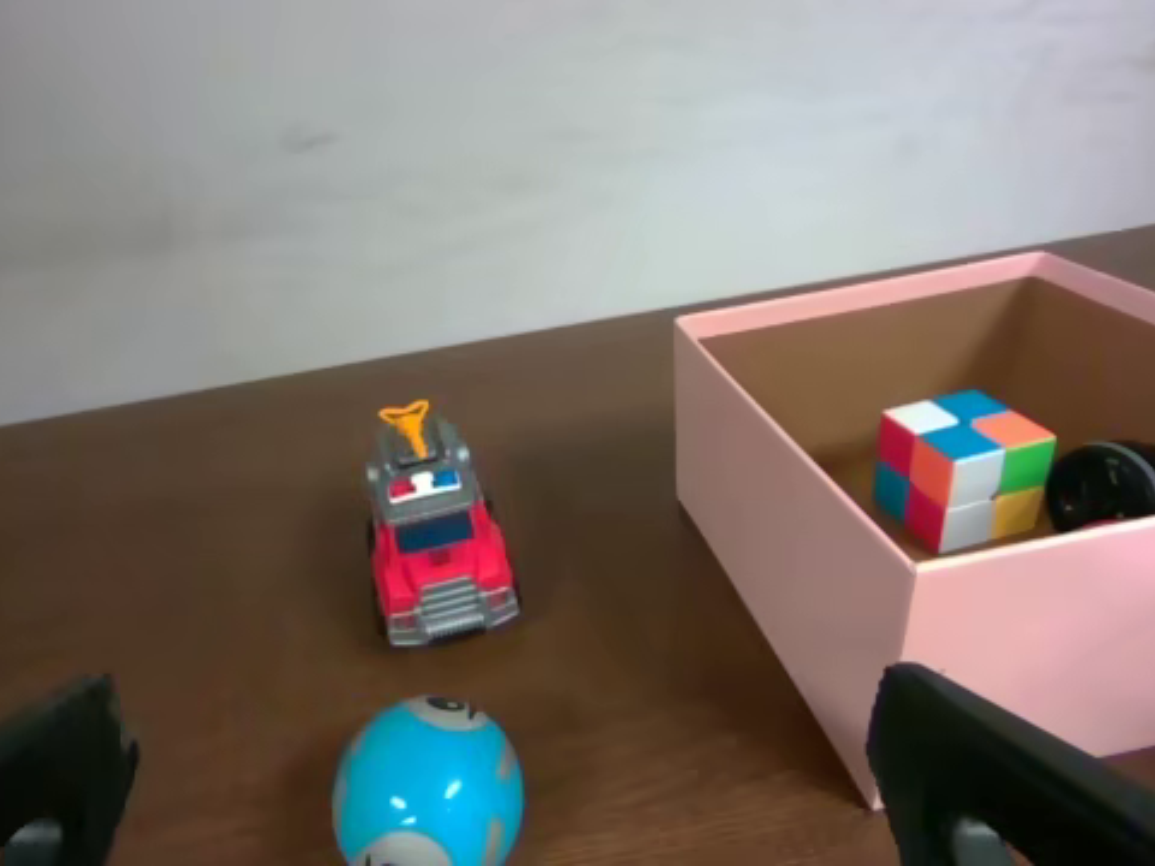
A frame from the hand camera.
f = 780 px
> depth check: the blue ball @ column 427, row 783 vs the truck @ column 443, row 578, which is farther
I'd go with the truck.
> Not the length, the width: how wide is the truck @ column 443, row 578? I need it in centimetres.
5.7 cm, roughly.
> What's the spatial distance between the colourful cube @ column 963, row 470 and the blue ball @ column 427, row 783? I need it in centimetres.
About 25.5 cm.
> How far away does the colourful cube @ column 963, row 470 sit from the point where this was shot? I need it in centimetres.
Estimated at 32.9 cm.
